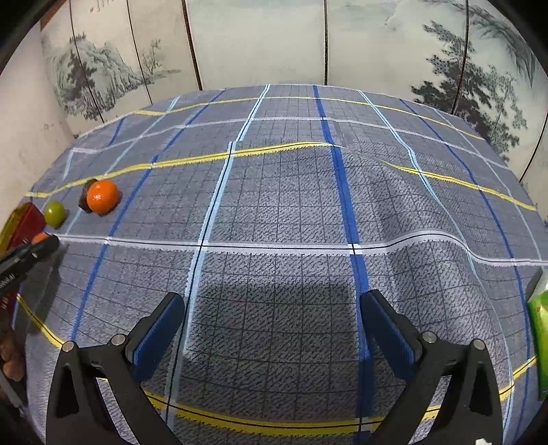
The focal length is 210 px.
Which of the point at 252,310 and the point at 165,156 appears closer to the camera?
the point at 252,310

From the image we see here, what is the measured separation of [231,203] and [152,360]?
0.128m

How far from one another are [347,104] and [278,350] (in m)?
0.369

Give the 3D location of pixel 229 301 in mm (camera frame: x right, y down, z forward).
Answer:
(-25, 40, 116)

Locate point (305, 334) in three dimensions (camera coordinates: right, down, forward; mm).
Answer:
(17, 54, 102)

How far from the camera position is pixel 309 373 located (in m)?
0.089

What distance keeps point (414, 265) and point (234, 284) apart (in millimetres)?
110

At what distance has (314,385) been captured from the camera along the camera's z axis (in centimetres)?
8.4

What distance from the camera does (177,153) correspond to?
226 millimetres

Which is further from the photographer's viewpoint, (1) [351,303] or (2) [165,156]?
(2) [165,156]

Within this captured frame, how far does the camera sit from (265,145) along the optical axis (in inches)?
8.46

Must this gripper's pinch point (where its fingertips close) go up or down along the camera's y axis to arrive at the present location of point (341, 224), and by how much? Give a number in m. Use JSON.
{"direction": "up", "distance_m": 0.042}

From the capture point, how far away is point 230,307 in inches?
4.49

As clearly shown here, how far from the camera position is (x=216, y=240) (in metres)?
0.143

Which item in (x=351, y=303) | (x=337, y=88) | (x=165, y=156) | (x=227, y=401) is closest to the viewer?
(x=227, y=401)

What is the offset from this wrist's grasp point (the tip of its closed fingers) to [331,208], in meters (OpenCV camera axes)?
(0.042, -0.054, 0.023)

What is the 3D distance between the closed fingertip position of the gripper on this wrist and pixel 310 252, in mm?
33

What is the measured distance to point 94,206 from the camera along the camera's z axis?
6.30 inches

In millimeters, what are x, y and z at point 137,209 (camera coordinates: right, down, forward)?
(-130, -22, 171)

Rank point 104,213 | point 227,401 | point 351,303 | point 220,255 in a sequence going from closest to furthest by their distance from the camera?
point 227,401
point 351,303
point 220,255
point 104,213

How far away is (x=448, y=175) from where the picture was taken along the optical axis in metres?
0.178

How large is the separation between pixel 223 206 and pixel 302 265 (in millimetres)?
79

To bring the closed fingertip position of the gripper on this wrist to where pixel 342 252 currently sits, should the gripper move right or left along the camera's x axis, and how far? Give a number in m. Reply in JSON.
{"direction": "right", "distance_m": 0.043}

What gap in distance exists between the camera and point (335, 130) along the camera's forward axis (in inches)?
9.13

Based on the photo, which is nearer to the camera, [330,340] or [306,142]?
[330,340]

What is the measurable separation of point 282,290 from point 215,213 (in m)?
0.080

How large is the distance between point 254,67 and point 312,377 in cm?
85.5
